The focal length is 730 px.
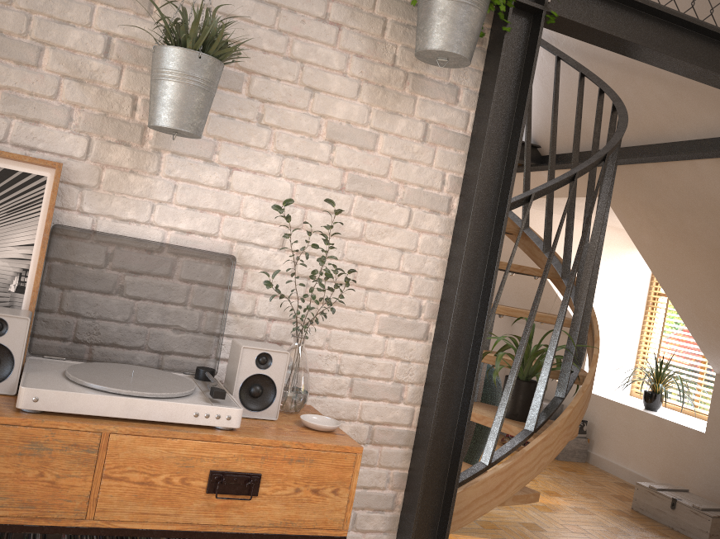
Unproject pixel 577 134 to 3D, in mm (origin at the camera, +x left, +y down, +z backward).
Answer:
(-1197, -747, -4042)

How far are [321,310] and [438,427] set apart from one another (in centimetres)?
57

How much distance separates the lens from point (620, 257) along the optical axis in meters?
7.11

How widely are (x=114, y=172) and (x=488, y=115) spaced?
1172 millimetres

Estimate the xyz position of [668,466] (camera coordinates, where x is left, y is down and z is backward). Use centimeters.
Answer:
(-248, 159, -598)

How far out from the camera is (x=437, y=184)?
7.90 feet

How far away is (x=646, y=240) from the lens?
517 centimetres

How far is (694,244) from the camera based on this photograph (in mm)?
4784

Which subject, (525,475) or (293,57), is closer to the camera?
(293,57)

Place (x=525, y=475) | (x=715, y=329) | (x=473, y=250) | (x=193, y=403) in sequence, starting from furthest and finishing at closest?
(x=715, y=329) → (x=525, y=475) → (x=473, y=250) → (x=193, y=403)

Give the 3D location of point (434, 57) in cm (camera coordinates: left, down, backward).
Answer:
(-22, -64, -218)

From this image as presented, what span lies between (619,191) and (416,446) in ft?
10.5

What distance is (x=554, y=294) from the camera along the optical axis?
6.91m

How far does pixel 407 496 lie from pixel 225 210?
3.65ft

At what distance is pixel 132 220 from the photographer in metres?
2.05

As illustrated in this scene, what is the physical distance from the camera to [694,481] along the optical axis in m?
5.73

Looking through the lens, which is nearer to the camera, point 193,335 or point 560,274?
point 193,335

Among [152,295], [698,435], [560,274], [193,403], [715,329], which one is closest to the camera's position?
[193,403]

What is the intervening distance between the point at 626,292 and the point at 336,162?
5606 mm

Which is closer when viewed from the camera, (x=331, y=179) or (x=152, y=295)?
(x=152, y=295)

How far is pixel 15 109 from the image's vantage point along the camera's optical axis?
6.29 ft

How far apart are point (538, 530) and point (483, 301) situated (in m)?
2.70

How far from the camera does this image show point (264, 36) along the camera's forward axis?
2151mm
